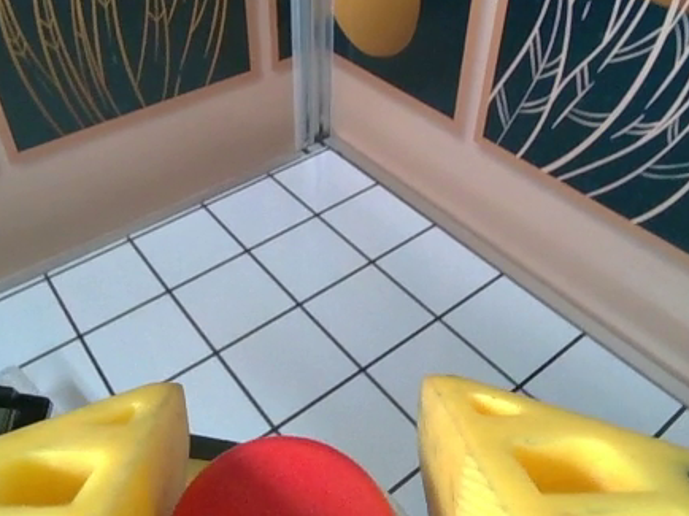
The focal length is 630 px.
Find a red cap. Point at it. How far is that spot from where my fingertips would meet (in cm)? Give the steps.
Where the fingertips would meet: pixel (300, 411), depth ≈ 9.3 cm
Red cap: pixel (275, 494), depth ≈ 7.8 cm
Forward = object depth − fingertip depth = 7.8 − 9.3 = -1.5 cm
Right of the fingertips ≈ -0.4 cm
Down from the fingertips ≈ 0.5 cm
Distance = √(forward² + right² + down²) = √((-1.5)² + (-0.4)² + 0.5²) = 1.6 cm
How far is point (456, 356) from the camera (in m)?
0.59
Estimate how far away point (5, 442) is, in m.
0.07
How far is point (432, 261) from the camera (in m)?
0.69
